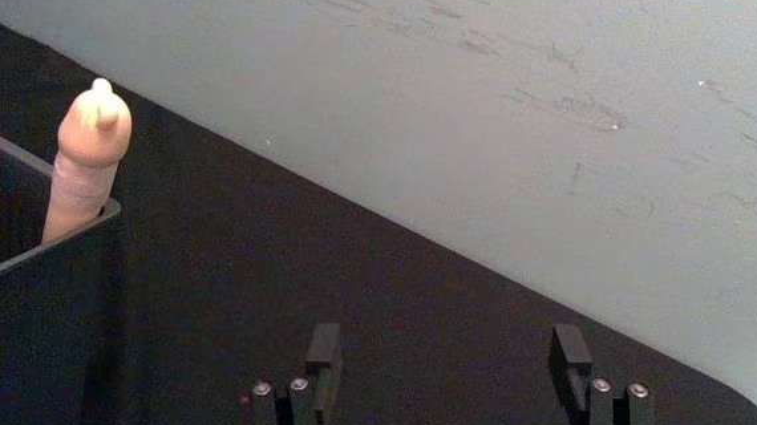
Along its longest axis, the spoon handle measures 4.5 centimeters.
